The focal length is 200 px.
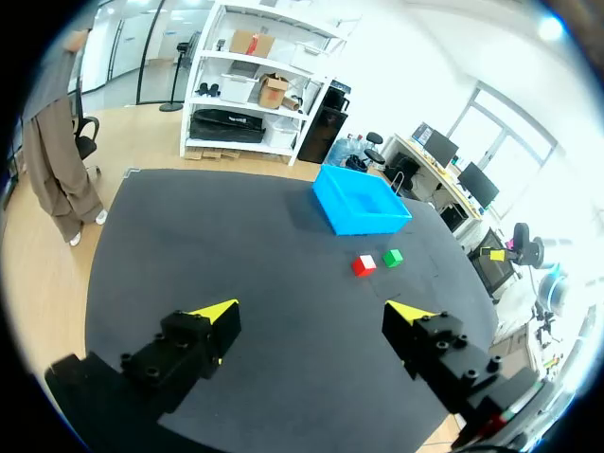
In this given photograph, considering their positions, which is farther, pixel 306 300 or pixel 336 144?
pixel 336 144

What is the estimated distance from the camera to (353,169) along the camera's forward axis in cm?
206.7

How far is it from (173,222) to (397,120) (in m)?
2.900

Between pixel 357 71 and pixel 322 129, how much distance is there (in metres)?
0.842

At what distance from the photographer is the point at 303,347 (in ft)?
0.771

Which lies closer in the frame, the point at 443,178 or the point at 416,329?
the point at 416,329

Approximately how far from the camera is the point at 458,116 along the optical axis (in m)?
2.293

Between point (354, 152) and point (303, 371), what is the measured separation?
2395 mm

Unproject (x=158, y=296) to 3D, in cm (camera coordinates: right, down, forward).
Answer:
(-18.7, 8.8, 19.8)

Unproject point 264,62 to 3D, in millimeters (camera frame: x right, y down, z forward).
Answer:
(-296, -1227, 1095)

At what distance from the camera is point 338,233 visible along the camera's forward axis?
1.365 feet

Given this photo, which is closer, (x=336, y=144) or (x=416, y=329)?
(x=416, y=329)

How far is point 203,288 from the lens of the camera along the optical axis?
234 millimetres

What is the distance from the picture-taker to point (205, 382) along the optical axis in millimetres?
156

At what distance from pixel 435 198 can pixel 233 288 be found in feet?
10.341

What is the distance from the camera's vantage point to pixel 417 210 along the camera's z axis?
0.708m

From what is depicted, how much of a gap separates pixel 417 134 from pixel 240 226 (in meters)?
3.081

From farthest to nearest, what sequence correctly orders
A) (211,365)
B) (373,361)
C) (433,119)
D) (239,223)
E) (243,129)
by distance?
1. (433,119)
2. (243,129)
3. (239,223)
4. (373,361)
5. (211,365)

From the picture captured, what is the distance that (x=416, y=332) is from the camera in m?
0.065

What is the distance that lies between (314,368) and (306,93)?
217.9cm

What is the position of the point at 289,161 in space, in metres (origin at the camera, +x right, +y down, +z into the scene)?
(-0.138, -0.683, 2.024)

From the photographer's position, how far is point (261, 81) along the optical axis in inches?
51.91

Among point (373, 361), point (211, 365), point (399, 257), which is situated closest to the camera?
point (211, 365)
